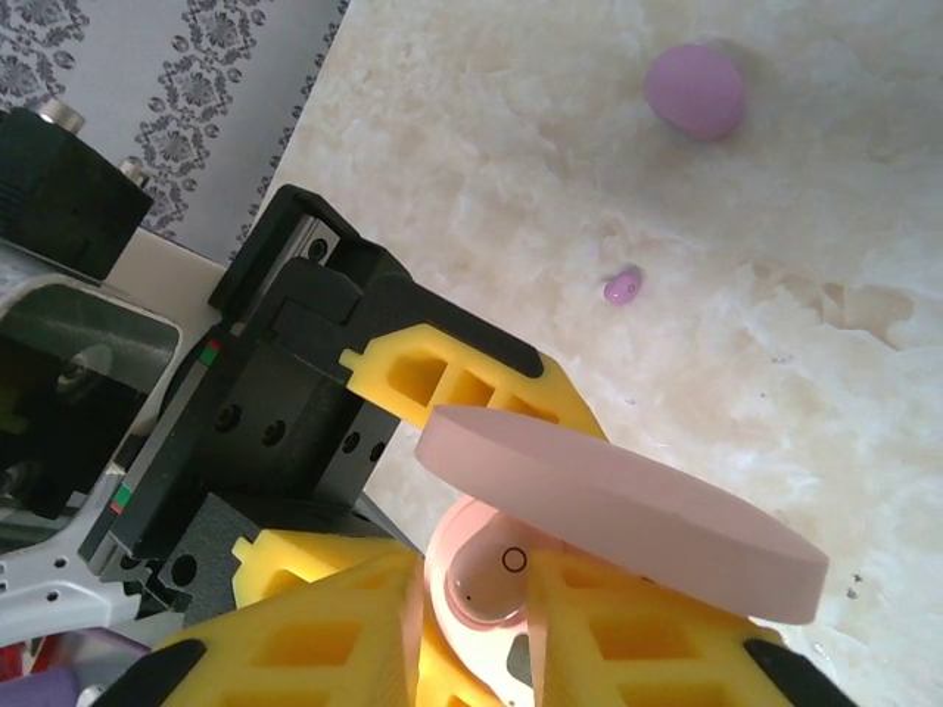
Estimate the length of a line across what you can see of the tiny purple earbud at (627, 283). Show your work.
True size: about 2.8 cm
Endpoints: (606, 300), (641, 273)
Size in the image = sqrt((641 - 606)^2 + (300 - 273)^2) = 44 px
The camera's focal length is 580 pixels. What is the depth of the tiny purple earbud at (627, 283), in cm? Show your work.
Depth = focal length * true size / size in the image = 580 * 2.8 / 44 = 36.9 cm
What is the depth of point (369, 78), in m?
0.524
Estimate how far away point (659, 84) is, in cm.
33.5
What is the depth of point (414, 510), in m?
0.431
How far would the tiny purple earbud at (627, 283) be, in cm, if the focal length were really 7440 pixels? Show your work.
Depth = focal length * true size / size in the image = 7440 * 2.8 / 44 = 473.5 cm
